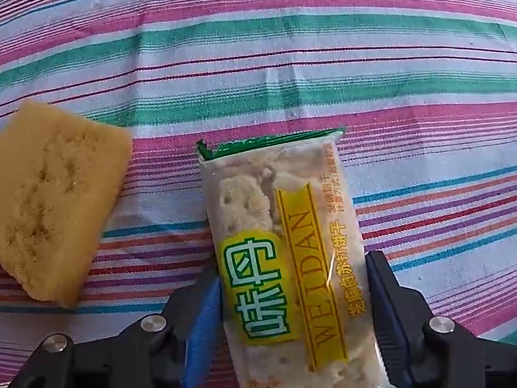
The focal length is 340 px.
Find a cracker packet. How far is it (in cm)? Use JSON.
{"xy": [286, 234], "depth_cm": 10.8}
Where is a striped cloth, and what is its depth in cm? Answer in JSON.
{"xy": [481, 78], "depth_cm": 17.3}
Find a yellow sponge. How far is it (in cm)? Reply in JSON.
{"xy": [36, 199], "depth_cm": 9.4}
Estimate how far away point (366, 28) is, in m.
0.17
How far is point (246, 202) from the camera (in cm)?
11.1
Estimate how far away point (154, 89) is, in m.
0.15
